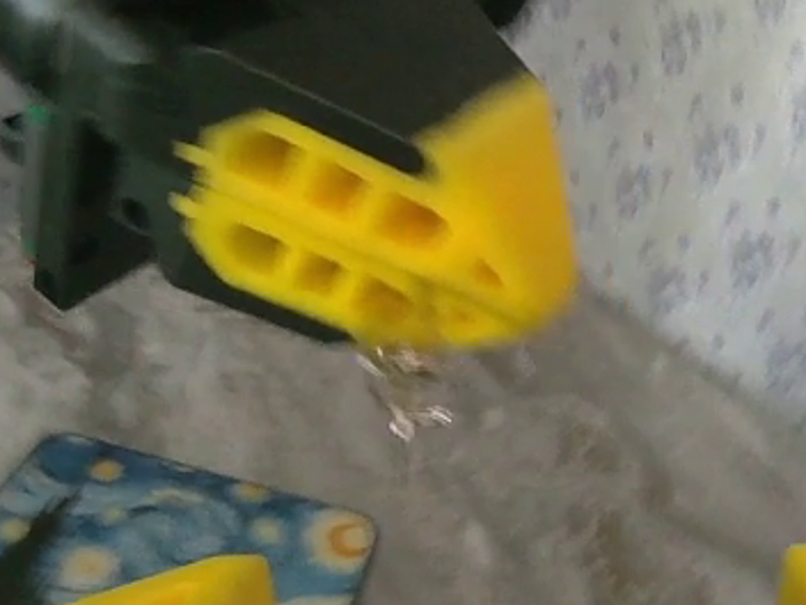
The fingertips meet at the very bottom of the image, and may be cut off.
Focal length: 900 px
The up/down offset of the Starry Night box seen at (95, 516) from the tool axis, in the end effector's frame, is 21 centimetres down.
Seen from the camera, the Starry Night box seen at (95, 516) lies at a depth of 40 centimetres.
